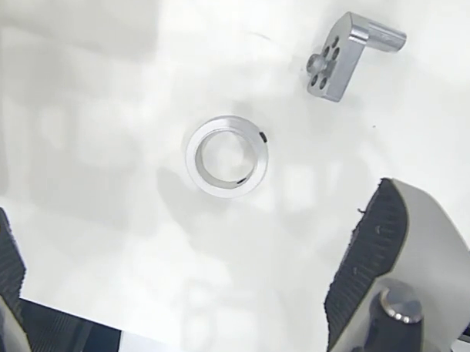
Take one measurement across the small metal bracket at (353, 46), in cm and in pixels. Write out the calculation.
True span: about 4.6 cm
Edges: (307, 86), (380, 24)
Span in pixels = sqrt((380 - 307)^2 + (86 - 24)^2) = 96 px
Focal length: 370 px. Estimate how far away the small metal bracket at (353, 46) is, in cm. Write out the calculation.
Distance from the camera = focal length * true span / span in pixels = 370 * 4.6 / 96 = 17.7 cm
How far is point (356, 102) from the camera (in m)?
0.202
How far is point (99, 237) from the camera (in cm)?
27.1
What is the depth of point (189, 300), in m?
0.267
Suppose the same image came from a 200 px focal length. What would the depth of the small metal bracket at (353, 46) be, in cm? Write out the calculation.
Distance from the camera = focal length * true span / span in pixels = 200 * 4.6 / 96 = 9.6 cm
